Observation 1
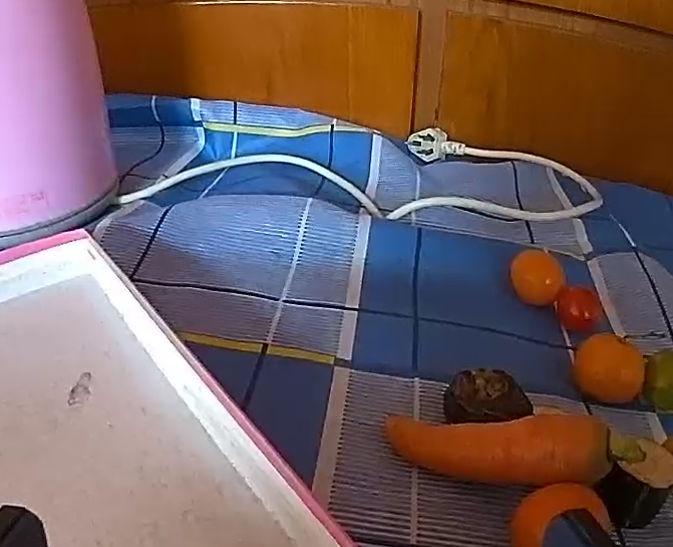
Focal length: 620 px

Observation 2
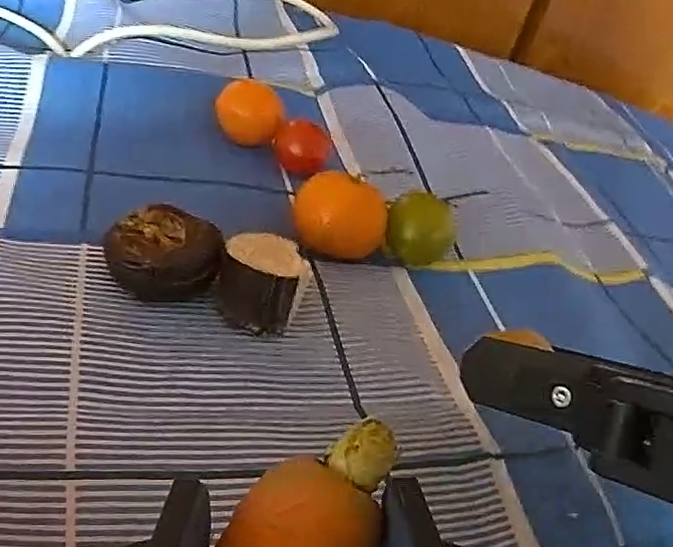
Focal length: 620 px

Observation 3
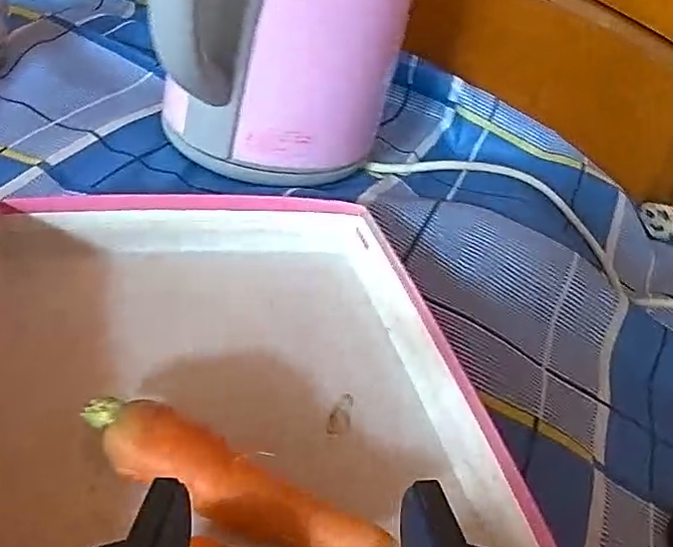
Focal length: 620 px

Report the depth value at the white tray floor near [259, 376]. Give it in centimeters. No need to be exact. 25 centimetres from the camera.
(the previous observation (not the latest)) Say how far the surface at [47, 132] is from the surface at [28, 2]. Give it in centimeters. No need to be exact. Roughly 19 centimetres in a straight line.
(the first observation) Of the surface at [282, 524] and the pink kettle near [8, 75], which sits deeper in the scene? The pink kettle near [8, 75] is the more distant one.
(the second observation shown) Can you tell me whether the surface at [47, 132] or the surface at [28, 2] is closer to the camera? The surface at [47, 132] is nearer.
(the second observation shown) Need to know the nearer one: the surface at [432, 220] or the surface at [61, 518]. Going with the surface at [61, 518].
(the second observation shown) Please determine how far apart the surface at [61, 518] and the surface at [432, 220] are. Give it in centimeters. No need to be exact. Estimated: 19 centimetres.
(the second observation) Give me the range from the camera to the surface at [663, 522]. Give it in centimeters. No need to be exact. It's roughly 19 centimetres from the lens.
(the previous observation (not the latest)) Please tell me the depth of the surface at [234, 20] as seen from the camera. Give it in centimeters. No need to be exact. It's 42 centimetres away.
